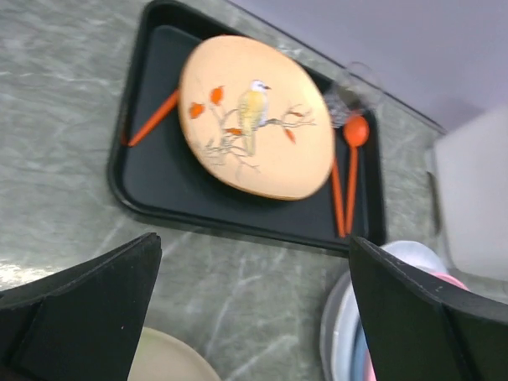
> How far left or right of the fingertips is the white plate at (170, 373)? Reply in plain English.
Should be 6.6 cm left.
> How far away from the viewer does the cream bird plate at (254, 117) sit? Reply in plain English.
Roughly 38.1 cm from the viewpoint.
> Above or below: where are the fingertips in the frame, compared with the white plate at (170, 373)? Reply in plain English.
The fingertips appear above the white plate at (170, 373) in the frame.
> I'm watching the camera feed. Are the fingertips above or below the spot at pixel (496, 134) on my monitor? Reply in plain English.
In the shot, the fingertips are below the spot at pixel (496, 134).
